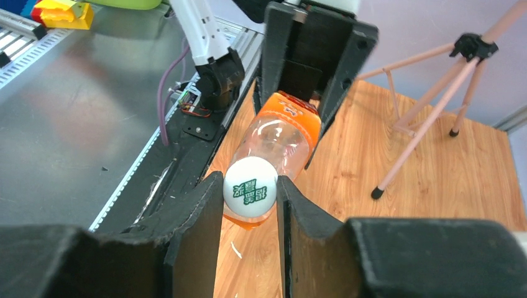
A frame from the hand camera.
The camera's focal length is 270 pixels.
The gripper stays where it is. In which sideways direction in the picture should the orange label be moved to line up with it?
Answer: Left
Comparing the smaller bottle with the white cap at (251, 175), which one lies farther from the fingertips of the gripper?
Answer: The smaller bottle
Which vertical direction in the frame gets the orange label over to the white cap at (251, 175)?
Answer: Down
